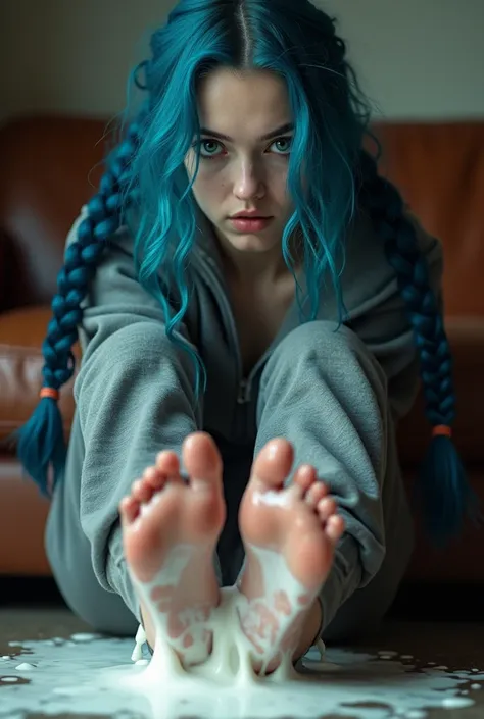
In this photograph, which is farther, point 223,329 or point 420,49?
point 420,49

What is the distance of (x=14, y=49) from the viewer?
246 centimetres

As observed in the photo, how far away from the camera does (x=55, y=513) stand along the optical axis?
1266 millimetres

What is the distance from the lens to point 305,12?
3.68ft

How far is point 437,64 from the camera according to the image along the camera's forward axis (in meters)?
2.45

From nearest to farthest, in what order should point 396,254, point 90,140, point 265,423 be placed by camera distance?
1. point 265,423
2. point 396,254
3. point 90,140

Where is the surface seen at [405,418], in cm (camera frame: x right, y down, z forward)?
(21, 8, 140)

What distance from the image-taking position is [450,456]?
1.26m

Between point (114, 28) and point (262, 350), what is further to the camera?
point (114, 28)

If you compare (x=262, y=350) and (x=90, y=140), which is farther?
(x=90, y=140)

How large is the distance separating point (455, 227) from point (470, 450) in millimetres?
739

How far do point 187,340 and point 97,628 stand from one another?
38cm

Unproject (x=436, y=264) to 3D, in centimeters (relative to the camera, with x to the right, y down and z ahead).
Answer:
(23, -11, 128)

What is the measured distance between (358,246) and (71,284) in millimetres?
325

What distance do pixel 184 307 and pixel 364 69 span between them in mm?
1523

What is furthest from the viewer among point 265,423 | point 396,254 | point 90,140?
point 90,140

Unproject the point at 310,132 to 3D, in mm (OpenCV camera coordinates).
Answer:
(68, -224, 1060)

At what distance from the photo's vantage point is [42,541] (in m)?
1.41

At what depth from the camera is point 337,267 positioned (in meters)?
1.19

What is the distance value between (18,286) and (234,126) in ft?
3.53

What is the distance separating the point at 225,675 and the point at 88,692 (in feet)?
0.39

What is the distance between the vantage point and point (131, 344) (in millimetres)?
1021

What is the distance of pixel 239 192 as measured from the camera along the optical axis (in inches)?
41.8
